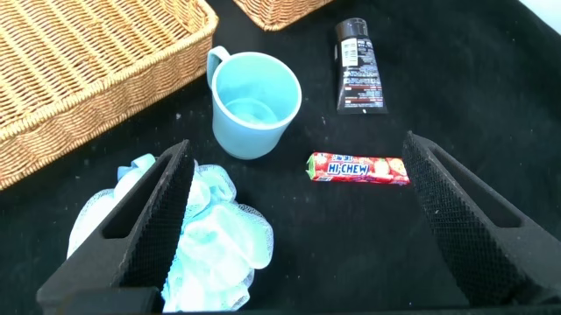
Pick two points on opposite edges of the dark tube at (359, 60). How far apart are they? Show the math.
Real span ~ 13.2 cm
Opposite edges: (357, 17), (362, 113)
Span in pixels = sqrt((362 - 357)**2 + (113 - 17)**2) = 96 px
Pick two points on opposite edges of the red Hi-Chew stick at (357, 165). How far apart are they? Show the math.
Real span ~ 2.9 cm
Opposite edges: (357, 182), (358, 156)
Span in pixels = sqrt((358 - 357)**2 + (182 - 156)**2) = 26 px
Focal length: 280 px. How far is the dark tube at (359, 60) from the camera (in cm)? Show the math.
Depth = focal length * real span / span in pixels = 280 * 13.2 / 96 = 38.5 cm
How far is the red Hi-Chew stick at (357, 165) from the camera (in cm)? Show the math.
Depth = focal length * real span / span in pixels = 280 * 2.9 / 26 = 31.2 cm
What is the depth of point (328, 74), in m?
0.39
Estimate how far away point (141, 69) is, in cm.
26.1
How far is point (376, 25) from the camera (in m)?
0.45
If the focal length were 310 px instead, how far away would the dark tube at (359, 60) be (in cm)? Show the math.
Depth = focal length * real span / span in pixels = 310 * 13.2 / 96 = 42.6 cm
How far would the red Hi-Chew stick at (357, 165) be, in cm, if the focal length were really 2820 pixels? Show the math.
Depth = focal length * real span / span in pixels = 2820 * 2.9 / 26 = 314.5 cm
